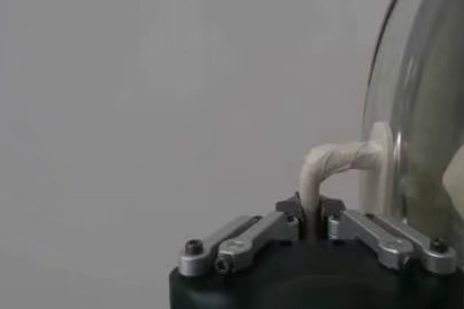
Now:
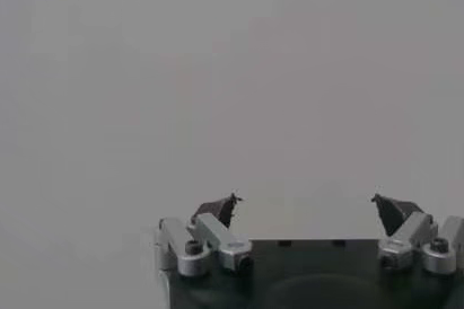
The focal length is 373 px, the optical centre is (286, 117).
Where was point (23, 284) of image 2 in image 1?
out of view
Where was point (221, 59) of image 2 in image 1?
[80, 204]
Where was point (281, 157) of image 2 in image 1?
hidden
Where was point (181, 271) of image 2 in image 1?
on the gripper
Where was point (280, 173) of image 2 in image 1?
hidden
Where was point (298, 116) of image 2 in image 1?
[197, 234]
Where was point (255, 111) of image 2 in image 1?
[145, 247]
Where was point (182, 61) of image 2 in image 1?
[33, 224]
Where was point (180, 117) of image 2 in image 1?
[60, 289]
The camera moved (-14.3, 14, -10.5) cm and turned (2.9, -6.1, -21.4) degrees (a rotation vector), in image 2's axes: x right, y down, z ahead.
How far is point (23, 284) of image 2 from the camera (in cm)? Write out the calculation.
Match in image 1: out of view, so can't triangulate
Depth ≈ 65.3 cm
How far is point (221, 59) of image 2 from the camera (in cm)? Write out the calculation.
Match in image 1: (80, 204)
Lens distortion: small
With the camera's turn undone = (80, 204) rotated by (-2.9, 6.1, 21.4) degrees = (107, 148)
Disparity in x = 107 - 221 = -114 px
Pixels from centre = 107 - 286 = -179 px
Depth = (focal length × move right - pixels from centre × move ahead) / disparity = (373 × (-14.3) - (-179) × (-10.5)) / (-114) = (-5333.9 - 1879.5) / (-114) = -7213.4 / (-114) = 63.3 cm
